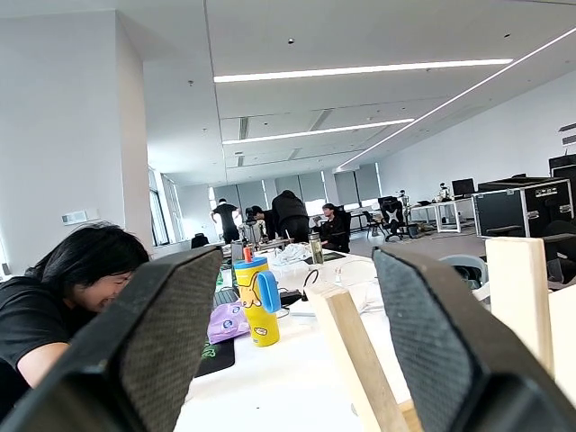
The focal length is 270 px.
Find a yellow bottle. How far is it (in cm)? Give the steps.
Position in the image: (256, 283)
Endpoints: (252, 261), (269, 344)
Apparent size = √((269 − 252)² + (344 − 261)²) = 85 px
Real size ≈ 20.6 cm
Depth = focal length × real size ÷ apparent size = 270 × 20.6 ÷ 85 = 65.4 cm
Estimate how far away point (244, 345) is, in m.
0.681
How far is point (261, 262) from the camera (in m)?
0.650
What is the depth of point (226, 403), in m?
0.456
